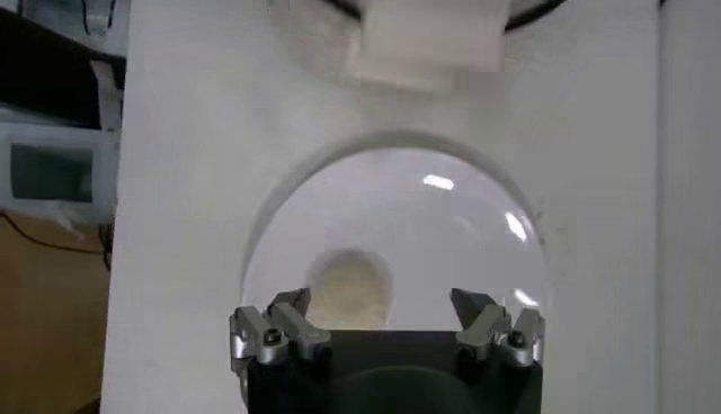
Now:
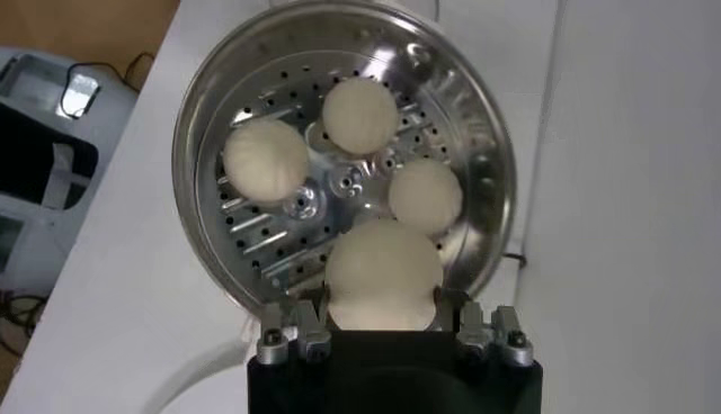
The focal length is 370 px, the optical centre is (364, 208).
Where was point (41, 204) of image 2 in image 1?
[101, 128]
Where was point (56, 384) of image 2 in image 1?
[156, 220]
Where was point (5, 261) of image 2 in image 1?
[89, 191]
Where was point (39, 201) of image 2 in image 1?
[99, 126]
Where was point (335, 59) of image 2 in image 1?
out of view
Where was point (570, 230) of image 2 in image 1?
out of view
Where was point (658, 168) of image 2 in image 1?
out of view
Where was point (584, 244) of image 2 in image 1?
out of view
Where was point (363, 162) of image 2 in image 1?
out of view
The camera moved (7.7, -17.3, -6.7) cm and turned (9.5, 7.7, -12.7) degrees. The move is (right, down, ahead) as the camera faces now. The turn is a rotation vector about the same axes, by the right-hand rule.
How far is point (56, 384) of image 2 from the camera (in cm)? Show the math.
In image 1: (156, 220)
Lens distortion: small
With the camera's turn undone = (156, 220) rotated by (-9.5, -7.7, 12.7) degrees = (78, 229)
Parallax in y = 229 - 384 = -155 px
Pixels from centre = 229 - 208 = 21 px
Depth = (focal length · move down - pixels from centre · move ahead) / parallax = (370 · (-17.3) - 21 · (-6.7)) / (-155) = (-6401 - (-140.7)) / (-155) = -6260.3 / (-155) = 40.4 cm
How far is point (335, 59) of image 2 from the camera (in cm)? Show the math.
In image 1: out of view, so can't triangulate
Depth by eye ≈ 38.2 cm
